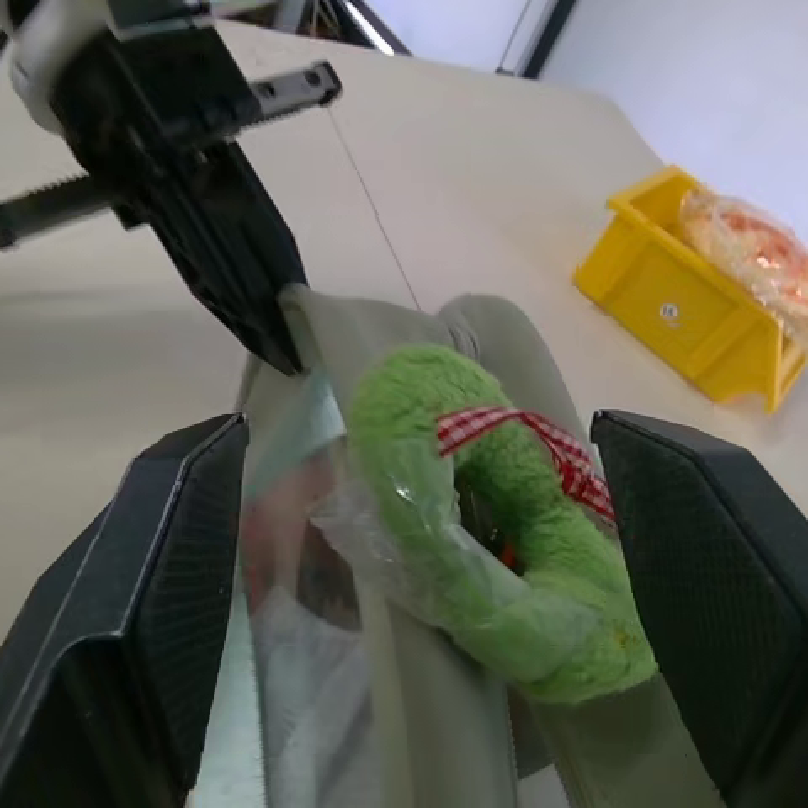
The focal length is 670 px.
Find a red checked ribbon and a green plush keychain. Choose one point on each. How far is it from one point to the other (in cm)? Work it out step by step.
Red checked ribbon: at (458, 428), depth ≈ 13.6 cm
Green plush keychain: at (563, 635), depth ≈ 12.0 cm
Gap across the image ≈ 4.1 cm
Depth gap = 13.6 - 12.0 = 1.6 cm
Straight-line distance = √(gap across the image² + depth gap²) = √(4.1² + 1.6²) = 4.4 cm
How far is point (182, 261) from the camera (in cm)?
20.8
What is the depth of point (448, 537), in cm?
12.3
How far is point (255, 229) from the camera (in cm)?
20.4
